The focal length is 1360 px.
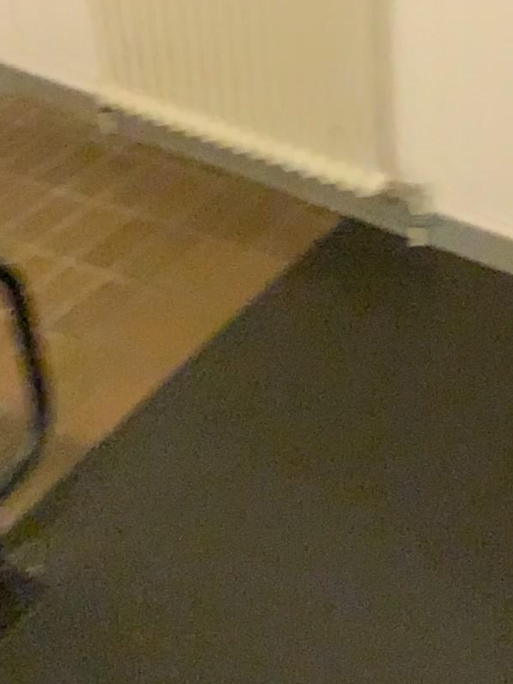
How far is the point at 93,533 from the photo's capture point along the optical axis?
2.15 metres

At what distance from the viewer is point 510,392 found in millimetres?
2322

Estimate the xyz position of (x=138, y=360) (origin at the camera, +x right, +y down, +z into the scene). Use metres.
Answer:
(-0.22, 0.03, 2.49)

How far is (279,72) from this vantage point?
2.61 metres

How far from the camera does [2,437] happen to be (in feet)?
7.64

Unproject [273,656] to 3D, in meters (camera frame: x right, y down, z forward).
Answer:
(0.02, 0.43, 1.92)

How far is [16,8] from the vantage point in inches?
127

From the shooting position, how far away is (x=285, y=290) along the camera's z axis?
2617 millimetres

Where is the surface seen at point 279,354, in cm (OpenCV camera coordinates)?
(4, 2, 247)

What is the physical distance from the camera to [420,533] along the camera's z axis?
81.9 inches

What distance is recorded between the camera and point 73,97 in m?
3.26

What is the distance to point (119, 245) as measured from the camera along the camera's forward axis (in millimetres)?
2787
